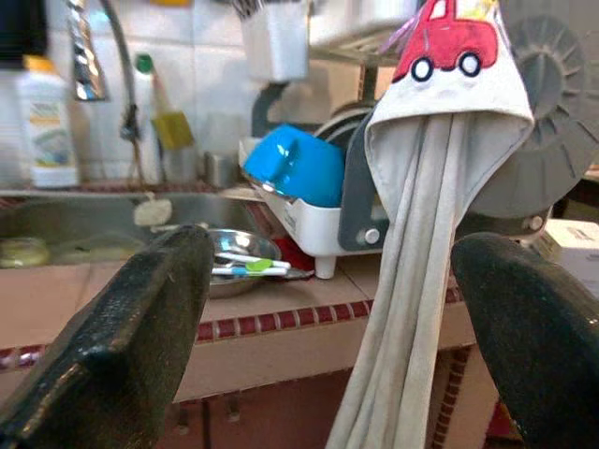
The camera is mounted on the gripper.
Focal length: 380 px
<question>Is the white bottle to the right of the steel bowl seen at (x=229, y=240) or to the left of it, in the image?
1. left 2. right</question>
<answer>1</answer>
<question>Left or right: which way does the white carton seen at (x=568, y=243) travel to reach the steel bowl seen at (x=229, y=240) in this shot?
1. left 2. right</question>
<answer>1</answer>
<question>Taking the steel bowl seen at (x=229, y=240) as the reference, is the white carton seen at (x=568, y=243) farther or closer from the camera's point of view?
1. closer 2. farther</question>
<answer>2</answer>
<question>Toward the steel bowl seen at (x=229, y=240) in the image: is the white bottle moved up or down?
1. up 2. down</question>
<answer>2</answer>
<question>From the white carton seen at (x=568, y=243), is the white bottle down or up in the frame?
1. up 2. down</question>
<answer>1</answer>
